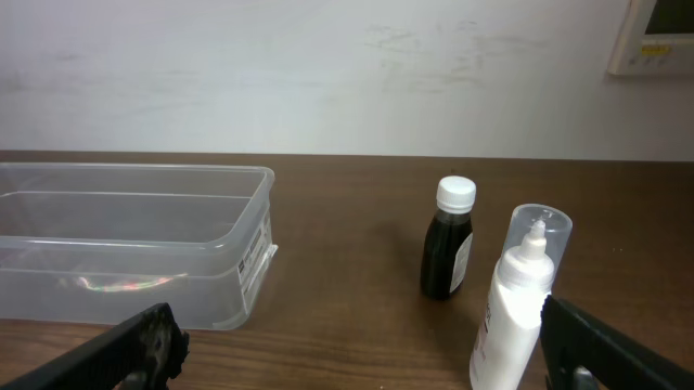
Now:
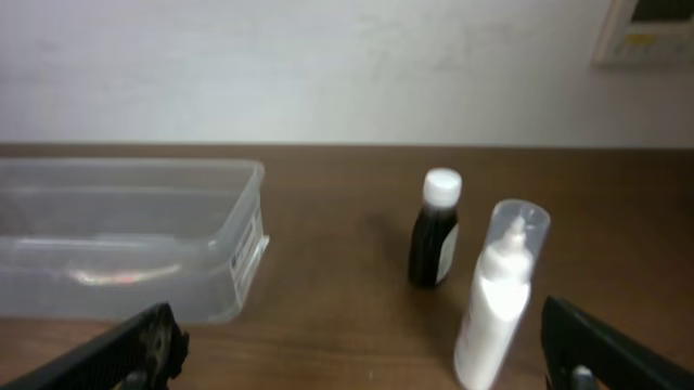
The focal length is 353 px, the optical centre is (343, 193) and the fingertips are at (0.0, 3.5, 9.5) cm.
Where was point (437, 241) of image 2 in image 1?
[450, 250]
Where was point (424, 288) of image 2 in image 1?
[437, 299]
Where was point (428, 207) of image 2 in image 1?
[442, 214]
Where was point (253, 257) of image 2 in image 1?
[260, 264]
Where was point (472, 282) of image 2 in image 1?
[490, 289]
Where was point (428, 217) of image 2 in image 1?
[442, 224]
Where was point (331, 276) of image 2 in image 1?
[340, 286]
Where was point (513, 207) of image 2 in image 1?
[533, 211]
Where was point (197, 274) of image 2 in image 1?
[203, 278]
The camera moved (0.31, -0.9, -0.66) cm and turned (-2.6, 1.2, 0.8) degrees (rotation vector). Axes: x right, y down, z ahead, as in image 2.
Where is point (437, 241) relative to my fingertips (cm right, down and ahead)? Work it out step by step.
Same point in image 1: (450, 250)
Lens distortion: small
Without the rotation = (450, 250) rotated by (2.6, -1.2, -0.8) degrees = (442, 232)
Parallax in y = 232 − 241 = -9 px, too small to triangulate
Estimated depth ≈ 30.8 cm
Right of the camera = (x − centre x) × depth / focal length = (437 − 343) × 30.8 / 353 = 8.2 cm
Down from the camera = (y − centre y) × depth / focal length = (241 − 193) × 30.8 / 353 = 4.2 cm
Offset = (right, down, depth) − fingertips = (8.2, 4.2, 30.8) − (0.0, 3.5, 9.5) = (8.2, 0.7, 21.3) cm
If I closed now, would that point be between the fingertips? no
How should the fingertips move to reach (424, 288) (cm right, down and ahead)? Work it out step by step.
Same point in image 1: (437, 299)
Lens distortion: small
Without the rotation = (437, 299) rotated by (2.6, -1.2, -0.8) degrees = (429, 280)
Parallax in y = 280 − 288 = -8 px, too small to triangulate
Estimated depth ≈ 33.8 cm
Right of the camera = (x − centre x) × depth / focal length = (424 − 343) × 33.8 / 353 = 7.8 cm
Down from the camera = (y − centre y) × depth / focal length = (288 − 193) × 33.8 / 353 = 9.1 cm
Offset = (right, down, depth) − fingertips = (7.8, 9.1, 33.8) − (0.0, 3.5, 9.5) = (7.8, 5.6, 24.3) cm
If I closed now, would that point be between the fingertips? no
